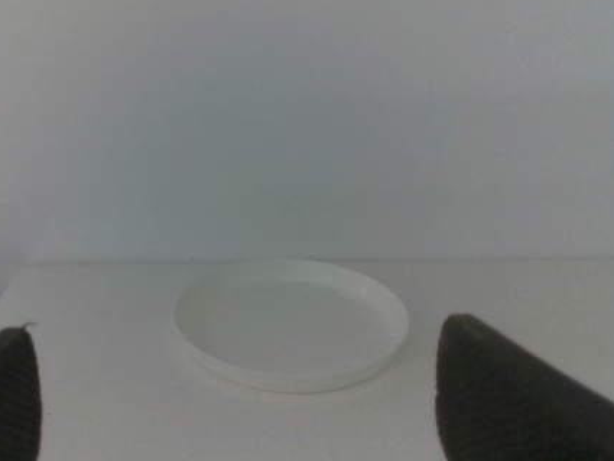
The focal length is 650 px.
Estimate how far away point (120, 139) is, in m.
0.62
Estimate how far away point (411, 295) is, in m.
0.58
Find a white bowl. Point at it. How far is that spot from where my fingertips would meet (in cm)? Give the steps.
Where the fingertips would meet: pixel (238, 371), depth ~ 11.9 cm
White bowl: pixel (292, 325), depth ~ 53.5 cm
Forward = object depth - fingertip depth = 53.5 - 11.9 = 41.6 cm
Right of the fingertips ~ 5.8 cm
Down from the fingertips ~ 7.1 cm
Total distance = sqrt(forward**2 + right**2 + down**2) = sqrt(41.6**2 + 5.8**2 + 7.1**2) = 42.6 cm
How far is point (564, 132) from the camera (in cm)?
61.4
